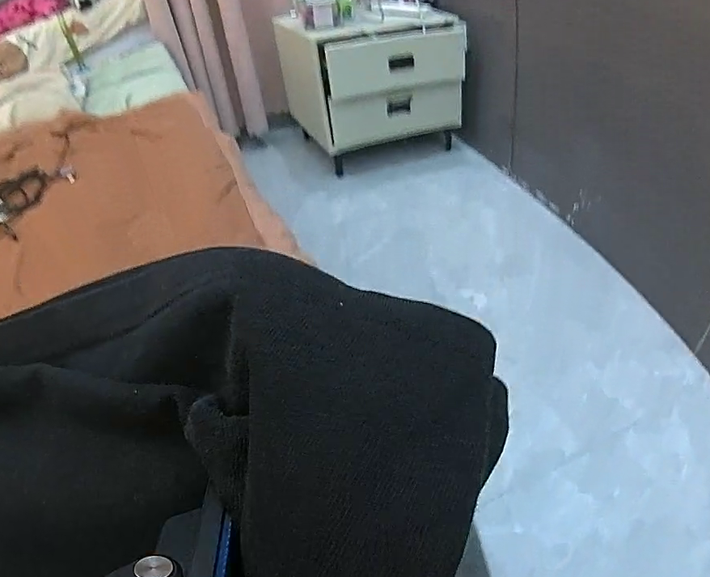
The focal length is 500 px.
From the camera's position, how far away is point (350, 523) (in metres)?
0.076

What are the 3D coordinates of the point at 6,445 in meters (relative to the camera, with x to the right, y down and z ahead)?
(-0.106, 0.047, 0.127)

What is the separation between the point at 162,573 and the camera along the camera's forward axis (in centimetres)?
7.0

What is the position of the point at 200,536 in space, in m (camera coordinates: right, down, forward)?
(-0.028, 0.045, 0.084)

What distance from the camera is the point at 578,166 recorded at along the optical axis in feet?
3.983

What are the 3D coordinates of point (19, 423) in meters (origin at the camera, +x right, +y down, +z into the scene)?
(-0.102, 0.040, 0.129)

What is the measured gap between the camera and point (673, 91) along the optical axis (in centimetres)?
85.9

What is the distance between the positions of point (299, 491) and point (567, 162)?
1347 millimetres

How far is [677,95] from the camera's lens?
2.802 feet

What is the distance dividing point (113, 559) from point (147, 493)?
0.076ft

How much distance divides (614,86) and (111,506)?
4.008 ft

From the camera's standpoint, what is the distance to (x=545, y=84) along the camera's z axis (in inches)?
47.15

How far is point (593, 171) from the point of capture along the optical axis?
46.13 inches

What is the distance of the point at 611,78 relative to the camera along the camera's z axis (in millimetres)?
999

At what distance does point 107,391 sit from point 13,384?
0.113ft

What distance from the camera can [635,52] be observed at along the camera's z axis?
903mm
